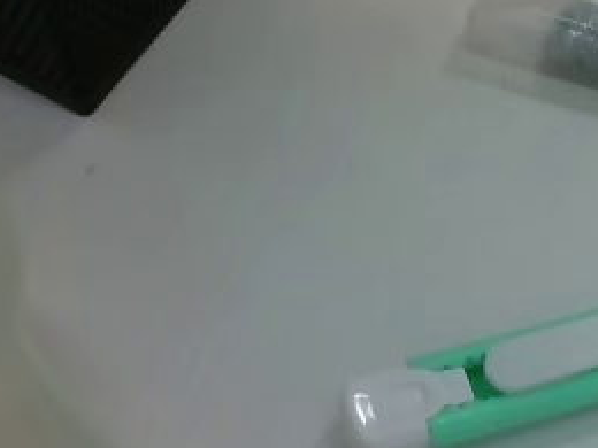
1. Tell me if pixel (440, 3) is nearer to the camera than 200 mm. Format: JSON
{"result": false}
2. Pixel (359, 283) — depth in mm? Roughly is fine. Format: JSON
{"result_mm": 263}
3. For this image, determine the depth of pixel (26, 276). Measure in mm. Roughly is fine. Format: JSON
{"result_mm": 267}
4. Taking depth into account, what's the distance between pixel (157, 242) and pixel (359, 283) in mm? Roughly is fine. Format: JSON
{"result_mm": 39}
5. Tell me if pixel (387, 88) is nearer to the camera than 490 mm. Format: JSON
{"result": true}
